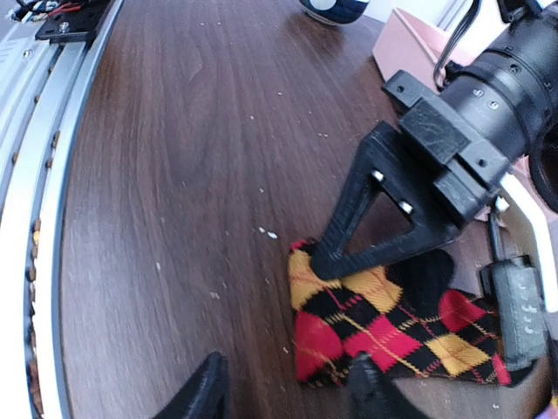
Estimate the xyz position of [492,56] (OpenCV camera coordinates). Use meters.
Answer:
(0.108, -0.078, 0.112)

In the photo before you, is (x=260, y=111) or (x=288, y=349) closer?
(x=288, y=349)

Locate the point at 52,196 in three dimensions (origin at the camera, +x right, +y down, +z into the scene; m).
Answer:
(-0.138, -0.006, 0.140)

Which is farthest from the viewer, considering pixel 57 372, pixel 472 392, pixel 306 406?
pixel 472 392

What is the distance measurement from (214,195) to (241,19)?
27.0 centimetres

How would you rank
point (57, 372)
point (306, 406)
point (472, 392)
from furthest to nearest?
1. point (472, 392)
2. point (306, 406)
3. point (57, 372)

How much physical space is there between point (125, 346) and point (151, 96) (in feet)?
0.586

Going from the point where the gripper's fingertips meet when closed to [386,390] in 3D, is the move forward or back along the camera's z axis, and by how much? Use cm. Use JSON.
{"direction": "back", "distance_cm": 2.9}

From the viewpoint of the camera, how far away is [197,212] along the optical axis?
0.170 meters

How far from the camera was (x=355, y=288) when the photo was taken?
16.2 cm

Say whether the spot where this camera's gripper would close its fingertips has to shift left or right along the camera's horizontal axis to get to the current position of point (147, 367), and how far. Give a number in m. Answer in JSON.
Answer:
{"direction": "left", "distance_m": 0.067}

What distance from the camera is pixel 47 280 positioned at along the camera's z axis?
0.385 ft

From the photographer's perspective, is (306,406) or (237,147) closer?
(306,406)

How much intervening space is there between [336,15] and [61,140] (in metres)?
0.394

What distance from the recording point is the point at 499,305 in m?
0.100

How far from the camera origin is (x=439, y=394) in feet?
0.506

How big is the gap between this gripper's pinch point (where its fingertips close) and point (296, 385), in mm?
59

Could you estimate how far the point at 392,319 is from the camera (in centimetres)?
16.3

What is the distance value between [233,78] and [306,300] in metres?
0.200

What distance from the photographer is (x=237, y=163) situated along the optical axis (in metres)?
0.199

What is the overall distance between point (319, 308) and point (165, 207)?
0.103 meters

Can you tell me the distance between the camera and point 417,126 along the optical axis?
0.342 feet

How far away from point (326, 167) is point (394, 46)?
0.729 ft

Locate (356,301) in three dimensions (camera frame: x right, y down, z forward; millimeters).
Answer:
(41, 53, 159)

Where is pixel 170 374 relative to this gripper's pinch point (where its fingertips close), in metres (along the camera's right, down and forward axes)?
(-0.056, 0.026, 0.027)

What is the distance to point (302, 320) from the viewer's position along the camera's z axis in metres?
0.140

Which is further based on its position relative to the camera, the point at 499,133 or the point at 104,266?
the point at 104,266
